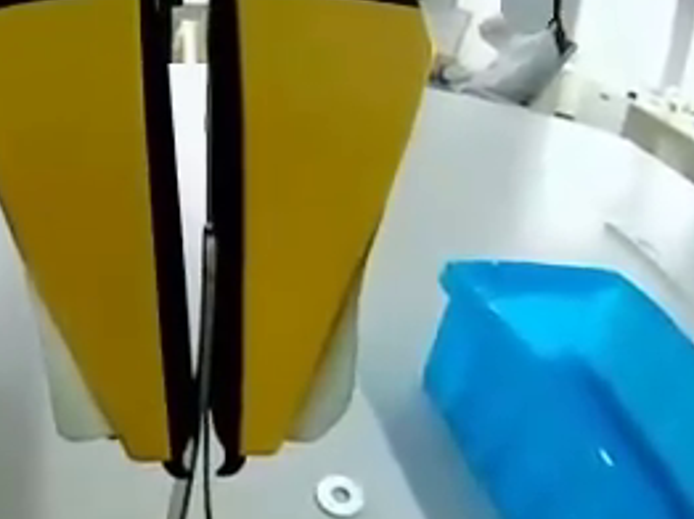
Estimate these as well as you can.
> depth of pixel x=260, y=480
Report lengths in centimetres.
16.8
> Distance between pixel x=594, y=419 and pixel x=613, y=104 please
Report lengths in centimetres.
312.1
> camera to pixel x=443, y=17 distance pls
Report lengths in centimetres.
339.4
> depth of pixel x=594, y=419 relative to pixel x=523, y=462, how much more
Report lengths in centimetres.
6.7
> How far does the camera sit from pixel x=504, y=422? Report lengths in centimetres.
18.1
